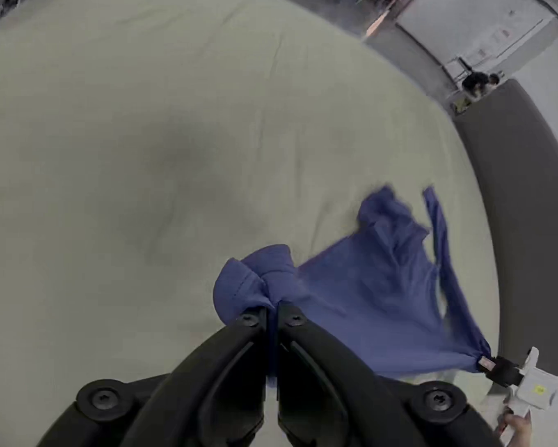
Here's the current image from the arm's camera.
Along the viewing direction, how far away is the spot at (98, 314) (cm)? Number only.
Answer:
19.3
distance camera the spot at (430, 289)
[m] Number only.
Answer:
0.436
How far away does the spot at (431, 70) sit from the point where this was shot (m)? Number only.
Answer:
4.016
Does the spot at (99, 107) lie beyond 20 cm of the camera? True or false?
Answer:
true
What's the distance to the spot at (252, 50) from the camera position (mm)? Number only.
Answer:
424
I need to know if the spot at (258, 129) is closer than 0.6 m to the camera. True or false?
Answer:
true
